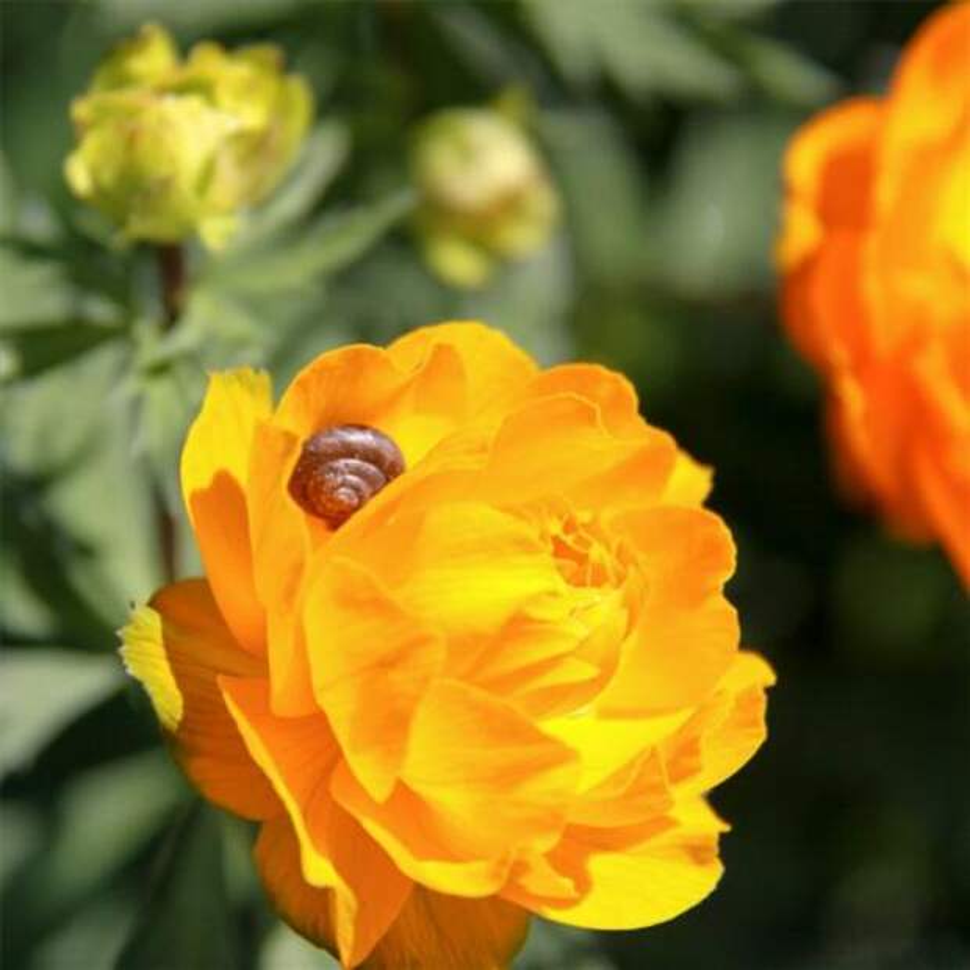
1. Depth check: which is nearer the camera, the plant stem seen at x=172, y=312 or the orange petal seen at x=280, y=564? Answer in a sentence.
In this photo, of the plant stem seen at x=172, y=312 and the orange petal seen at x=280, y=564, the one closer to the camera is the orange petal.
2. Depth check: is the point at x=492, y=176 in front of the snail shell seen at x=343, y=471 from the camera's point of view? Yes or no?
No
3. How much distance lies between the yellow-green bud seen at x=183, y=136 and the snail shell seen at x=343, y=471, point to point, in centimetres? Answer in a sentence.
The 3D distance between the yellow-green bud seen at x=183, y=136 and the snail shell seen at x=343, y=471 comes to 4.4 cm.
4. Is the orange flower seen at x=452, y=648 in excess of 13 cm from the lens? Yes or no?
Yes
5. Which is the far one, the point at x=712, y=695 or the point at x=96, y=781? Answer in a sentence.
For the point at x=712, y=695 versus the point at x=96, y=781, the deeper object is the point at x=96, y=781.
6. Distance between the orange petal seen at x=280, y=564 and the plant stem seen at x=172, y=312 please
Measure in centimetres. Answer in a sentence.
The segment joining the orange petal seen at x=280, y=564 and the plant stem seen at x=172, y=312 has a length of 5.9 cm.
7. does the yellow-green bud seen at x=183, y=136 sit further than 10 cm away from the lens
Yes or no?
Yes
8. From where this photo was taken, how far away is the point at x=150, y=385, in centimetres? Answer in a sentence.
The camera is separated from the point at x=150, y=385 by 29.6 cm.
